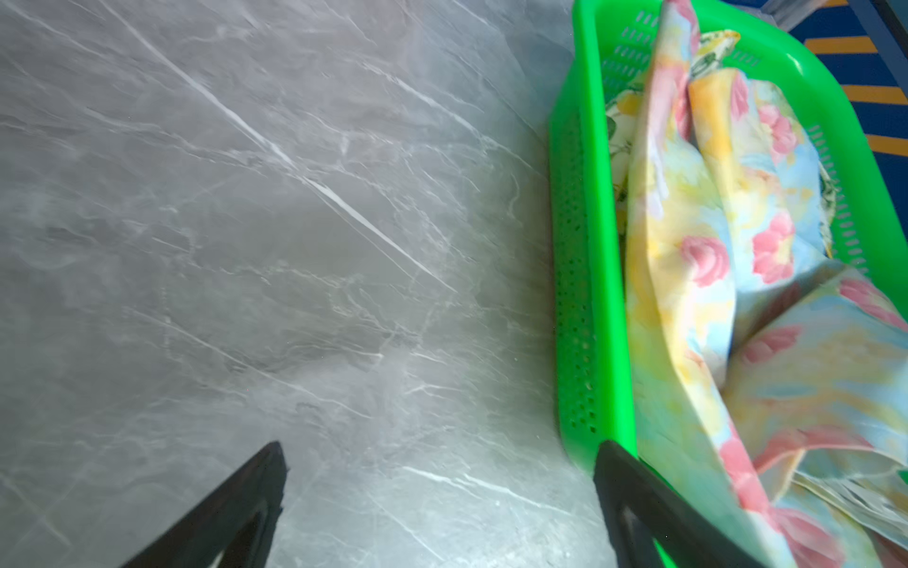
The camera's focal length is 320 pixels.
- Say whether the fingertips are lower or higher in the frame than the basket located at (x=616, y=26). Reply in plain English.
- In the frame, the fingertips appear lower than the basket located at (x=616, y=26).
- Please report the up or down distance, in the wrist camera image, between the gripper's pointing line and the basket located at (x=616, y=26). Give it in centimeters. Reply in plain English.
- For the arm to point straight at the basket, its up/down shift in the gripper's own frame is 14.2 centimeters up.
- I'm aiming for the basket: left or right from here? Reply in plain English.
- From the hand's current position, the basket is to the right.
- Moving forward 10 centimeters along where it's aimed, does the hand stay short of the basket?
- yes
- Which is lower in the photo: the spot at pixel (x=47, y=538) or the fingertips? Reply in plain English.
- The spot at pixel (x=47, y=538) is lower in the photo.
